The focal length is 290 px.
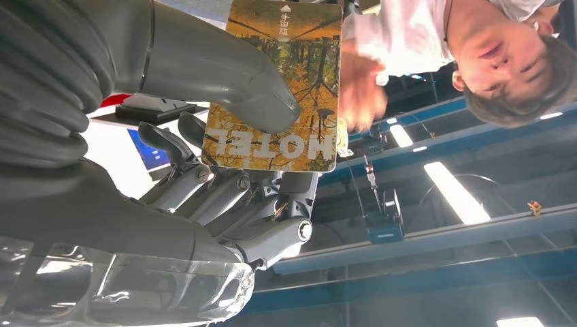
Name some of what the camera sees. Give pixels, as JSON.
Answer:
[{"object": "card", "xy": [307, 82]}]

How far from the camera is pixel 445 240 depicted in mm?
2302

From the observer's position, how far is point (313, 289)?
2.289 m

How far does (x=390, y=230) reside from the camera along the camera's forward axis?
2194mm

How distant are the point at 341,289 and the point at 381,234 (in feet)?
1.674

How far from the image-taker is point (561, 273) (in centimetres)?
176.8

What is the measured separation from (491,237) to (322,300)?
53.97 inches

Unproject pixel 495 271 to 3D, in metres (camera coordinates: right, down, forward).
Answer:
(1.353, 0.677, 1.888)

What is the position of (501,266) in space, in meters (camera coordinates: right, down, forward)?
(1.382, 0.638, 1.879)

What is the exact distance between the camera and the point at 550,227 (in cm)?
206.5

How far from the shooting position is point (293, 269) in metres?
2.751

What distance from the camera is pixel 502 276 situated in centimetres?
187.3

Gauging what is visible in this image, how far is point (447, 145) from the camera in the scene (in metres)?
4.092
